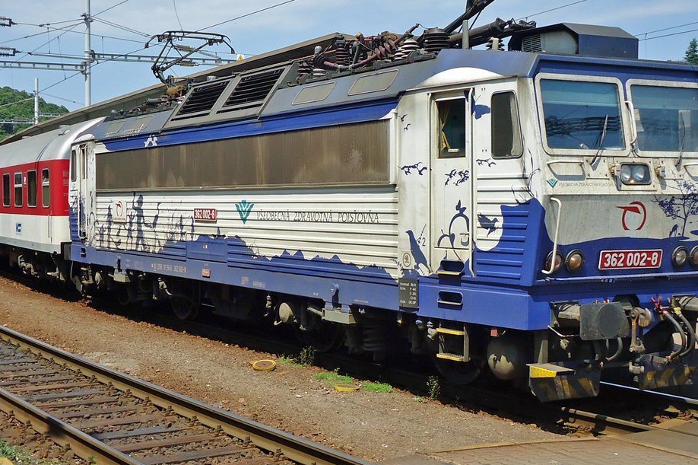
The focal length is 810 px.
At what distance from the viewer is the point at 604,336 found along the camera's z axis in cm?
738

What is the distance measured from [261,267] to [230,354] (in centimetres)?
174

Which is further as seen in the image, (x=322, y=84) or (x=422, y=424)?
(x=322, y=84)

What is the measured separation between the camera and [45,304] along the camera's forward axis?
1809cm

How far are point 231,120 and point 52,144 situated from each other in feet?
28.0

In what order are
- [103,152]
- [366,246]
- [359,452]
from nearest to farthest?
[359,452] < [366,246] < [103,152]

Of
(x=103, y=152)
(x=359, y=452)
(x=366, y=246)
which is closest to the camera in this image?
(x=359, y=452)

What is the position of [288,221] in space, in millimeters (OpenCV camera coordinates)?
(-775, -138, 10435)

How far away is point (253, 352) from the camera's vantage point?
12113 mm

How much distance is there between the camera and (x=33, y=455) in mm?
7593

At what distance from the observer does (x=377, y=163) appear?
898 cm

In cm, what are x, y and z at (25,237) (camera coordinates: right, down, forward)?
(-787, 13, 1989)

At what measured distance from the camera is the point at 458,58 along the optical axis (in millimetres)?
8363

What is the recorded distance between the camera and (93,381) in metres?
10.5

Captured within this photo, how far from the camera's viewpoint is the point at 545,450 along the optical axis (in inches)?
281

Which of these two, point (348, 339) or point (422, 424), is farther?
point (348, 339)

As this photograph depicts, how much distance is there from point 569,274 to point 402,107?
2.50 meters

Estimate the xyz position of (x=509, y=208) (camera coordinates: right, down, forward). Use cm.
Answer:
(152, -22, 767)

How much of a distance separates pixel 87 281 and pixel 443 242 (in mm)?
11144

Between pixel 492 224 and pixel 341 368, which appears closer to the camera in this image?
pixel 492 224

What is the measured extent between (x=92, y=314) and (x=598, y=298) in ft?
37.8

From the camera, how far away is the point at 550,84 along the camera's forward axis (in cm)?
776

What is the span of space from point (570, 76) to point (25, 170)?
15784 mm
